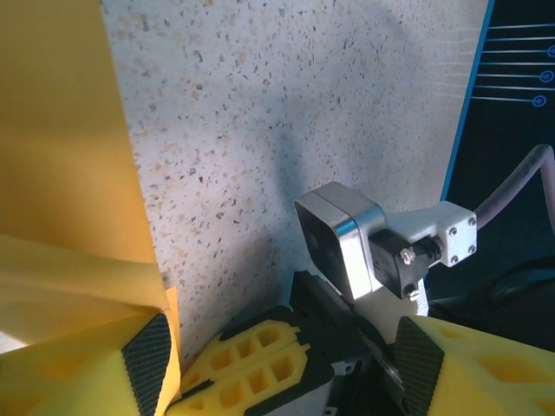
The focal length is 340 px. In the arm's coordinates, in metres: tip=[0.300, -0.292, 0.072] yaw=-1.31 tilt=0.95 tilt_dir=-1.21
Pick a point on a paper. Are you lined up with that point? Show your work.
Paper: at (61, 173)
Where the gripper would land, going straight down: (151, 263)
Gap right in the image ≈ -0.024 m
Gap up in the image ≈ 0.042 m
Image right, in the arm's axes = (cos(yaw), sin(yaw)) = (cos(-1.31), sin(-1.31)) = (0.258, -0.966)
Image up, in the arm's axes = (-sin(yaw), cos(yaw)) = (0.966, 0.258)
Move = gap right · image right + gap up · image up = -0.024 · (0.258, -0.966) + 0.042 · (0.966, 0.258) = (0.034, 0.034) m
New position = tip + move = (0.300, -0.292) + (0.034, 0.034) = (0.334, -0.258) m
Length of the move = √(0.034² + 0.034²) = 0.048 m
Lined up (within 0.02 m)? 0.048 ≥ 0.02, so no
